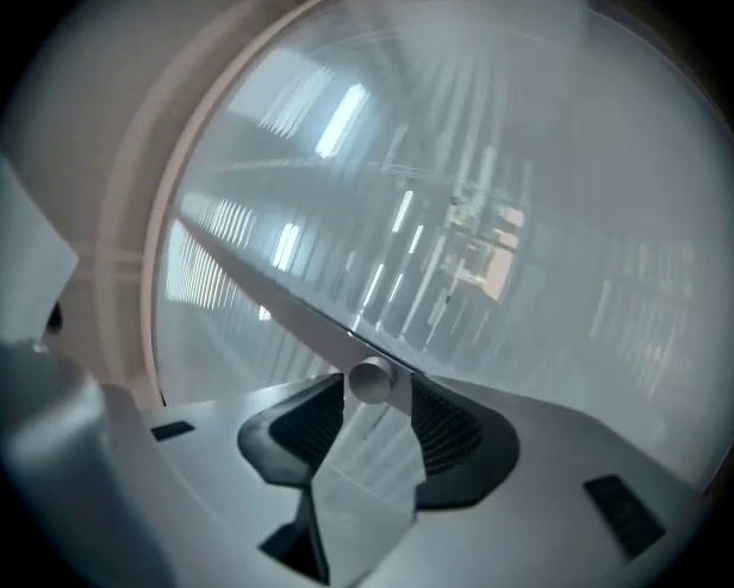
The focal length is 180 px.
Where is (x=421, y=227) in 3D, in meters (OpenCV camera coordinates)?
(0.042, -0.052, 0.132)

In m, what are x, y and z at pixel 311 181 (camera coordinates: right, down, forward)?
(-0.063, -0.125, 0.178)

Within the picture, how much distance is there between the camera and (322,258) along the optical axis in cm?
16.8

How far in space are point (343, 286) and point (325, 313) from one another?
0.092 feet

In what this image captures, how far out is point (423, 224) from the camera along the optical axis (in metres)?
0.13

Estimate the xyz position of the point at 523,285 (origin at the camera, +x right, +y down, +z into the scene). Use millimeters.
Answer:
(110, -5, 103)

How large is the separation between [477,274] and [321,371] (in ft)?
0.53

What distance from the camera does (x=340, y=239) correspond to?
0.16m

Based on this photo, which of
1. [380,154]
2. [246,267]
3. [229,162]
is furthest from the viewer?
[229,162]

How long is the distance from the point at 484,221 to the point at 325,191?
15.1 centimetres

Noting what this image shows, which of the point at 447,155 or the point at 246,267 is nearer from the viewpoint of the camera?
the point at 447,155

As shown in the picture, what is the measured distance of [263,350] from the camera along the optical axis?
8.38 inches

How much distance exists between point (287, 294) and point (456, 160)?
193 millimetres

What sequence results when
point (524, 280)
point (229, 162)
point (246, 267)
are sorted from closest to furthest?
point (524, 280) → point (246, 267) → point (229, 162)

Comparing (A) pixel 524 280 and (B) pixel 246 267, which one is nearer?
(A) pixel 524 280

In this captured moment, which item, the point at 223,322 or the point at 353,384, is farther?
the point at 223,322

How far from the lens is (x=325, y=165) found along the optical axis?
0.17 metres

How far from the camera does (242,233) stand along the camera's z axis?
23.0 cm

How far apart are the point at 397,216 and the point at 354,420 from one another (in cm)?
19.3

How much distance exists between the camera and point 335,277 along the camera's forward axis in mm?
161

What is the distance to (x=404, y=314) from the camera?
13.5 centimetres

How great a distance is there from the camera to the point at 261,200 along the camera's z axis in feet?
0.71
